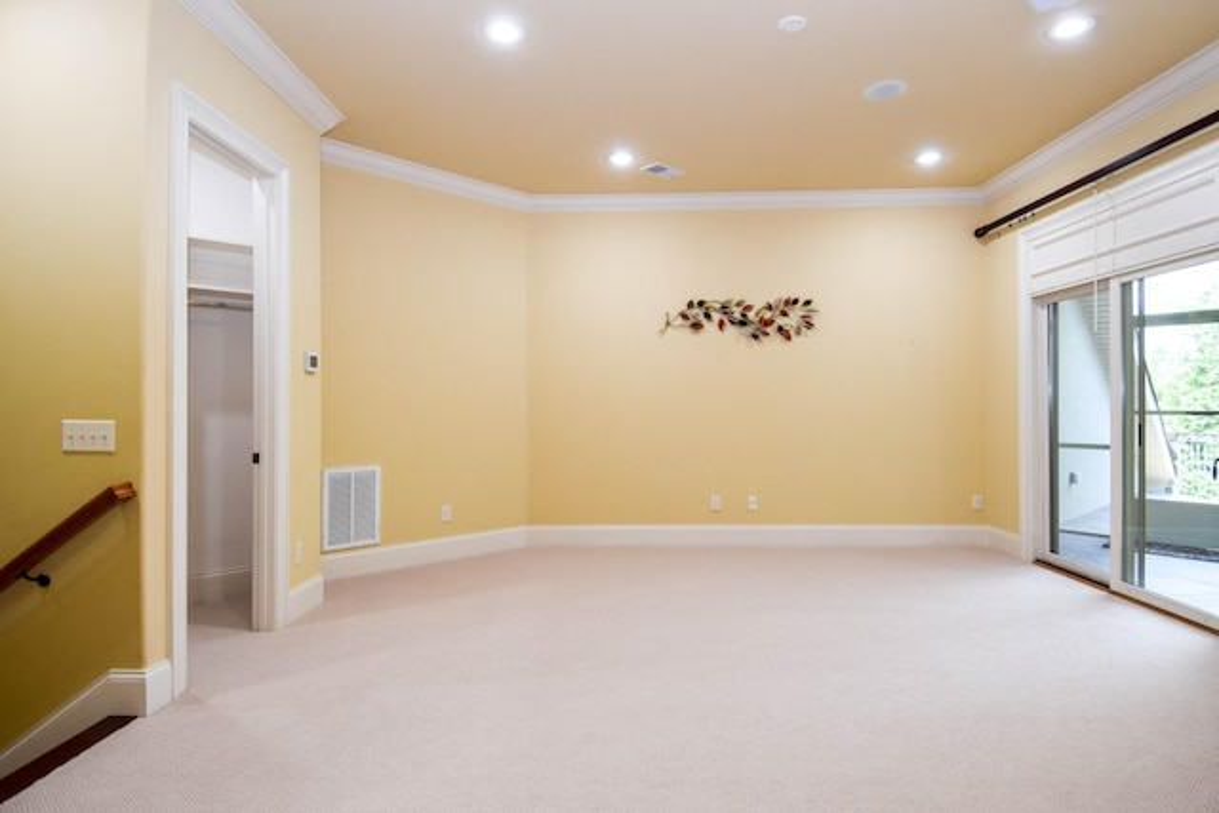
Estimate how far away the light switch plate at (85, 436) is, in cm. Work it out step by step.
Opposite edges: (61, 436), (116, 436)
True span ≈ 21.0 cm
Span in pixels = 116 − 61 = 55 px
Focal length ≈ 670 px
Depth = focal length × true span ÷ span in pixels = 670 × 21.0 ÷ 55 = 255.8 cm
